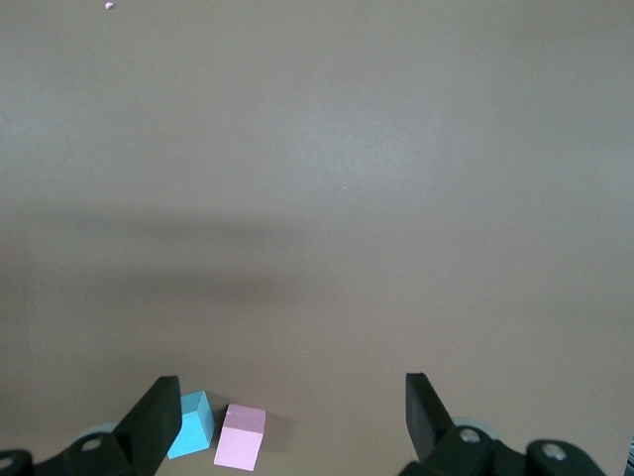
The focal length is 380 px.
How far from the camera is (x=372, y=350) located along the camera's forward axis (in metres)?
0.599

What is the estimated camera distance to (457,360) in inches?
24.10

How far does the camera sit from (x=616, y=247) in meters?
0.602

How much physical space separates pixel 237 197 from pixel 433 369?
0.407 metres

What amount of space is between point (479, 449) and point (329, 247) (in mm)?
474

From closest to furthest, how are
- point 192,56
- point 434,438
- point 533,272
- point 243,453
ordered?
point 434,438
point 192,56
point 243,453
point 533,272

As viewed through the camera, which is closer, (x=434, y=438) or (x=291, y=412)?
(x=434, y=438)

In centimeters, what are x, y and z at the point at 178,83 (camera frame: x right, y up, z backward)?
(-19.2, 21.3, -52.1)

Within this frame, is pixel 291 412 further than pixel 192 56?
Yes

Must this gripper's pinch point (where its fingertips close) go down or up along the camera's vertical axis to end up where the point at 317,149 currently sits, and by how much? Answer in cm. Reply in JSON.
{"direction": "up", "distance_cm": 18.8}

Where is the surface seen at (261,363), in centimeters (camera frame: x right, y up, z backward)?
(-9.0, -19.1, -58.9)

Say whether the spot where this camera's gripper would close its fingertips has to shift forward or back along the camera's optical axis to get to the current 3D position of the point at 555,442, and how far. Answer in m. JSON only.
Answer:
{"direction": "back", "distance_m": 0.066}

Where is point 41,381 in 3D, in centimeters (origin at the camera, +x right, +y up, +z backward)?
(-41.7, -21.2, -56.9)

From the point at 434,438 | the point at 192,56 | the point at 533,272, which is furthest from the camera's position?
the point at 533,272

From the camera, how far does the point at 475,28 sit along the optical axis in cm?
53.7

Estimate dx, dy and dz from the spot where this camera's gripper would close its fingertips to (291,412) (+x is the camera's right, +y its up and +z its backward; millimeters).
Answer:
(-33, -214, -442)

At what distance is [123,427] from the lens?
0.113 meters

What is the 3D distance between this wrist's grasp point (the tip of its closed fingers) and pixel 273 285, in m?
0.412

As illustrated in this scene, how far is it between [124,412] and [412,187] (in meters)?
0.556

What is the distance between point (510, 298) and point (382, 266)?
0.215 metres

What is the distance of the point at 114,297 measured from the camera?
21.98 inches

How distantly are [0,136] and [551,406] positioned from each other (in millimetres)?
929

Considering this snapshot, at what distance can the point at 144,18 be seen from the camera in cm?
50.6

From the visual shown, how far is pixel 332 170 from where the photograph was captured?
553mm

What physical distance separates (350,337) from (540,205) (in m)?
0.355

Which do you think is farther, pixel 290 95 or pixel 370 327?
pixel 370 327

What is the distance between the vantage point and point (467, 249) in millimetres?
585
